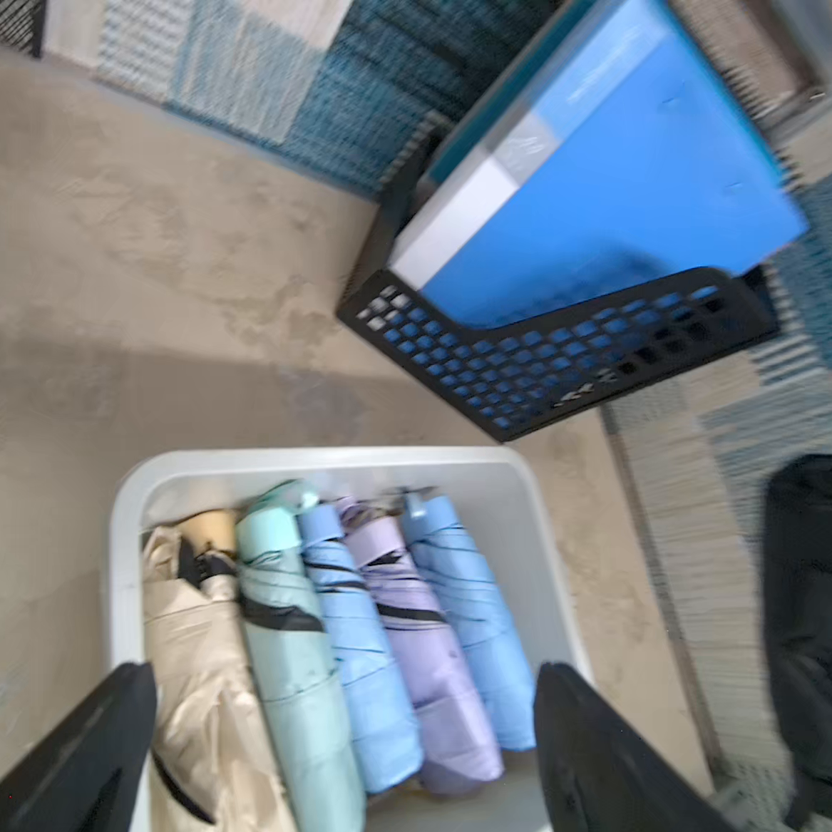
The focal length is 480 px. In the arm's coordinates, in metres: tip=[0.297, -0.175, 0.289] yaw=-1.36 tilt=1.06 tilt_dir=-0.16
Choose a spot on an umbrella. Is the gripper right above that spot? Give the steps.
Umbrella: at (464, 761)
Spot straight below the gripper: (113, 683)
Offset right in the image: about 0.188 m
Offset up in the image: about -0.040 m
Image right, in the arm's axes = (cos(yaw), sin(yaw)) = (cos(-1.36), sin(-1.36)) = (0.209, -0.978)
Image up, in the arm's axes = (-sin(yaw), cos(yaw)) = (0.978, 0.209)
Move = offset right * image right + offset up * image up = 0.188 * (0.209, -0.978) + (-0.040) * (0.978, 0.209) = (0.000, -0.192) m
Target = tip + move = (0.297, -0.175) + (0.000, -0.192) = (0.297, -0.367) m
Distance to move = sqrt(0.000^2 + (-0.192)^2) = 0.192 m
Lined up (within 0.02 m)? 0.192 >= 0.02, so no
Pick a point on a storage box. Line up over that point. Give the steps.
Storage box: at (174, 485)
Spot straight below the gripper: (113, 683)
Offset right in the image: about -0.011 m, ignoring height (the point only appears right of the landing spot because of the viewpoint)
Offset up in the image: about 0.078 m
Image right, in the arm's axes = (cos(yaw), sin(yaw)) = (cos(-1.36), sin(-1.36)) = (0.209, -0.978)
Image up, in the arm's axes = (-sin(yaw), cos(yaw)) = (0.978, 0.209)
Move = offset right * image right + offset up * image up = -0.011 * (0.209, -0.978) + 0.078 * (0.978, 0.209) = (0.074, 0.027) m
Target = tip + move = (0.297, -0.175) + (0.074, 0.027) = (0.371, -0.148) m
Distance to move = sqrt(0.074^2 + 0.027^2) = 0.079 m
Lined up to begin with (within 0.02 m)? 0.079 >= 0.02, so no
